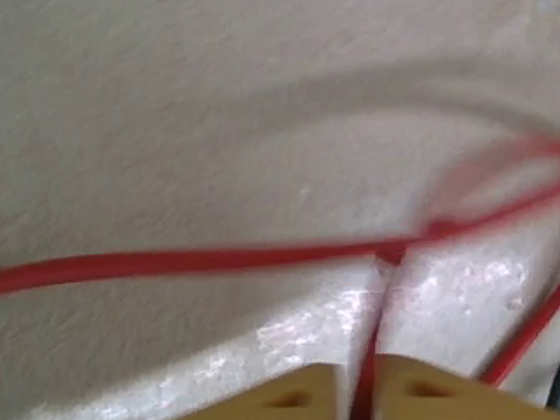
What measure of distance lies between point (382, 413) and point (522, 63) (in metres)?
0.066

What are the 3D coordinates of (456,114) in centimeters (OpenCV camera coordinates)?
(2.9, -1.6, 11.0)

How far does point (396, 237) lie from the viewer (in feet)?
0.374

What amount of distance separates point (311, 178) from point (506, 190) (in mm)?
37

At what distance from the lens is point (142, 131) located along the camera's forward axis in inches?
3.86

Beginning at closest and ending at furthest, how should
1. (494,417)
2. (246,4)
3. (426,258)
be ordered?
(494,417) → (246,4) → (426,258)

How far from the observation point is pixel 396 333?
0.392ft

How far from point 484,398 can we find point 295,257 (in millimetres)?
41

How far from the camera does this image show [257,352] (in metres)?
0.113

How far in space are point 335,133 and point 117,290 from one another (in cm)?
4.0

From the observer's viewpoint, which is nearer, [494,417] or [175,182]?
[494,417]

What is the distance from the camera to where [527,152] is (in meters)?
0.116

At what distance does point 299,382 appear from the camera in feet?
0.282

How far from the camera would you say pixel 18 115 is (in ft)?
0.306

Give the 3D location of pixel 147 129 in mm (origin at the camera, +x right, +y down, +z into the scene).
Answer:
(-19, -12, 98)

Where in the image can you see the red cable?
(145, 262)

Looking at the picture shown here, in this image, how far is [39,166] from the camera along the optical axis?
96 mm

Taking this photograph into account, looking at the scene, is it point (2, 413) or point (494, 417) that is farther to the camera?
point (2, 413)
